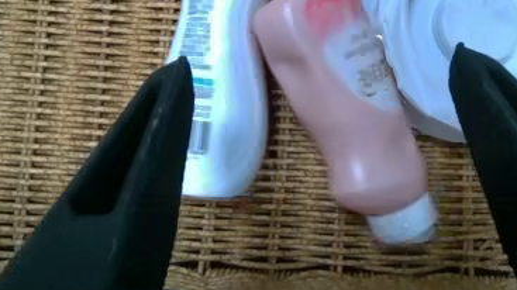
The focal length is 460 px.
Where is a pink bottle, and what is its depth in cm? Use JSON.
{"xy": [352, 113], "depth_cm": 17.3}
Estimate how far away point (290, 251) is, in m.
0.204
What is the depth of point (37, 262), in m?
0.067
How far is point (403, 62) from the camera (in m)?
0.186
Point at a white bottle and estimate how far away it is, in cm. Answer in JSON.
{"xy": [223, 42], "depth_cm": 17.5}
